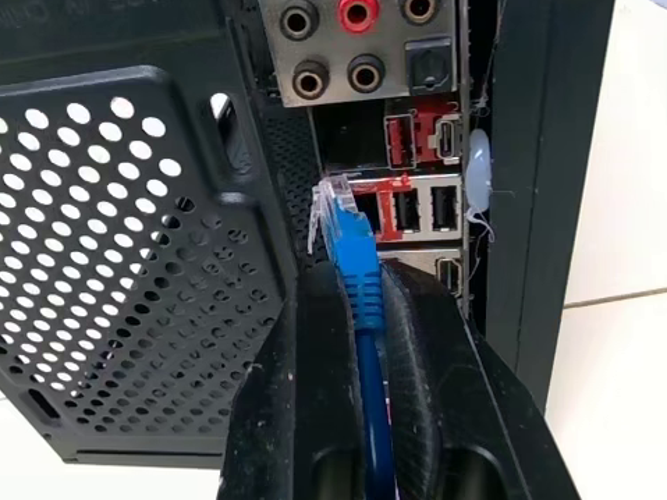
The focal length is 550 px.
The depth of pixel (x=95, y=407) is 7.7 inches.
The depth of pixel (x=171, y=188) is 5.1 inches.
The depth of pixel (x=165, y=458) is 8.4 inches.
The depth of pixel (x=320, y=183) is 5.1 inches.
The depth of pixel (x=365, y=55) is 4.3 inches.
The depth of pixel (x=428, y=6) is 4.0 inches.
